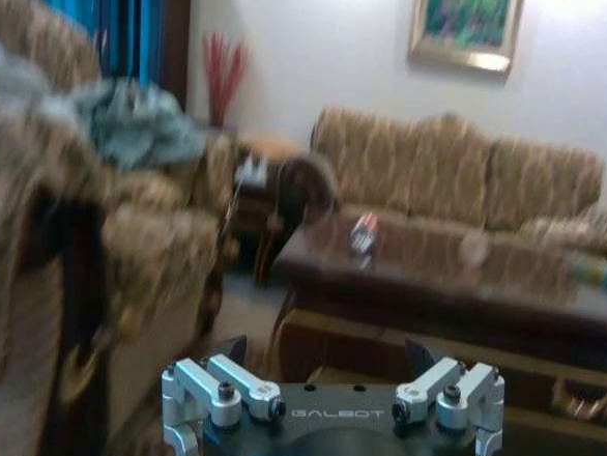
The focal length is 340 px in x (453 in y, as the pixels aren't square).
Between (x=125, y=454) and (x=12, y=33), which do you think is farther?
(x=12, y=33)

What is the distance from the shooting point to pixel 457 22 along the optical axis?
2600 millimetres

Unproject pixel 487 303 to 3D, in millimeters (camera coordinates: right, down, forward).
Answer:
(368, 113, 661)

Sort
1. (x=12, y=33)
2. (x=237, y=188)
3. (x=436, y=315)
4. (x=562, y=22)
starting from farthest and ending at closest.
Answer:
(x=562, y=22), (x=237, y=188), (x=12, y=33), (x=436, y=315)

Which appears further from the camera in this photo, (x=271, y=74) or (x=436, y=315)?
(x=271, y=74)

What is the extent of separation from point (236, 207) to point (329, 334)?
1.381 m

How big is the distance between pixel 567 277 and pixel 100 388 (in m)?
1.257

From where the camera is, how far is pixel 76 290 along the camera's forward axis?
27.81 inches

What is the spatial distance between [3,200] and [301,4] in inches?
104.08

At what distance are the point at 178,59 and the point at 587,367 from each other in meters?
2.876

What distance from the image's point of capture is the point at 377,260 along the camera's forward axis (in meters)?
0.786

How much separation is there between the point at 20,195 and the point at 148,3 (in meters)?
2.411

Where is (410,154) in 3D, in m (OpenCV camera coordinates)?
(0.790, -0.404, 2.469)

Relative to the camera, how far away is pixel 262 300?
2.013m

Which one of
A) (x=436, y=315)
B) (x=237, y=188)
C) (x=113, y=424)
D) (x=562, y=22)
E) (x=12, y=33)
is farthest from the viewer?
(x=562, y=22)

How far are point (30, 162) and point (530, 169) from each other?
270.6cm

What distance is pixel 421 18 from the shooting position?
2.624 meters

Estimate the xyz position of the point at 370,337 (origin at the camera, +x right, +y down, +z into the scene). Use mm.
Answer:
(146, 179, 729)

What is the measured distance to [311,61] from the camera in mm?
2771

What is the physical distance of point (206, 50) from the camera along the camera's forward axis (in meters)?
2.638

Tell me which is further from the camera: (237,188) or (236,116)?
(236,116)

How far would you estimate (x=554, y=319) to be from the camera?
64.6 centimetres

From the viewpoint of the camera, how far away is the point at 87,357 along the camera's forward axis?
0.739 metres
